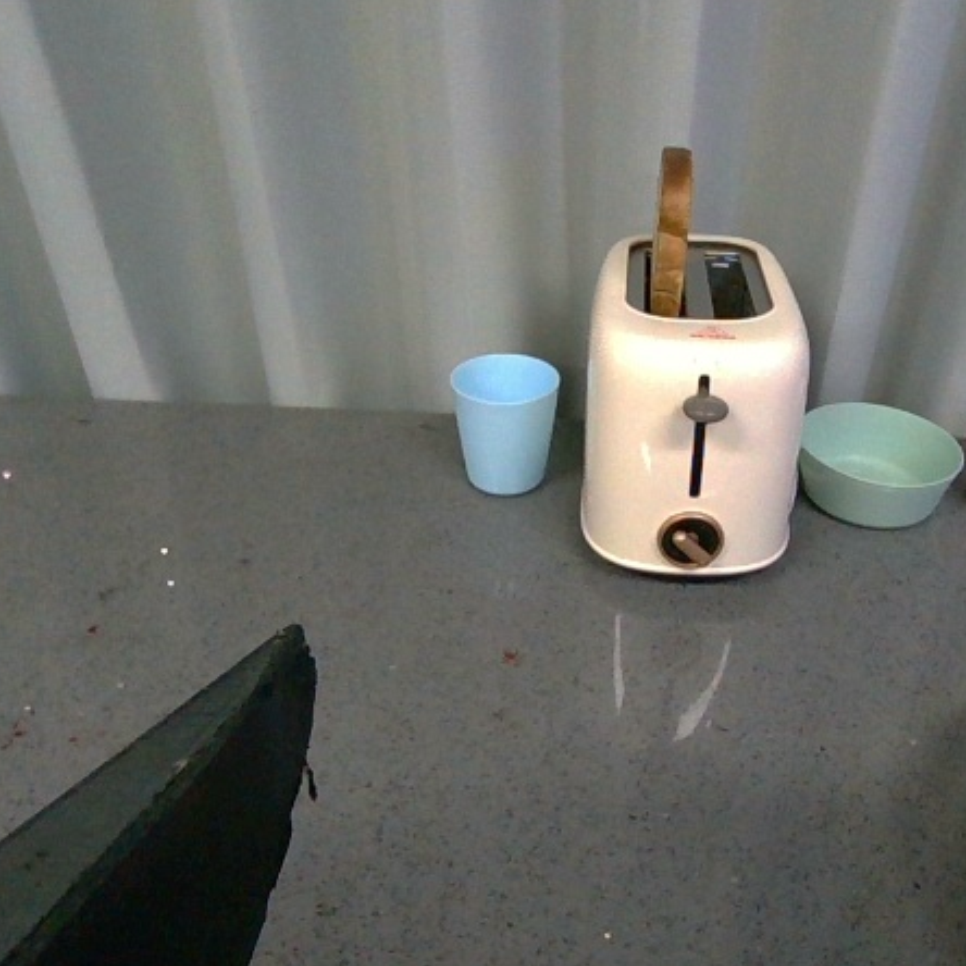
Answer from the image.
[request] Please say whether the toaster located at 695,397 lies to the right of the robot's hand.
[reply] yep
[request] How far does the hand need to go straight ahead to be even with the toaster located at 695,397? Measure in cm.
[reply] 35.1 centimeters
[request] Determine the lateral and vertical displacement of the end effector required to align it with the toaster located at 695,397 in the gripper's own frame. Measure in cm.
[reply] right: 4.8 centimeters, then down: 12.9 centimeters
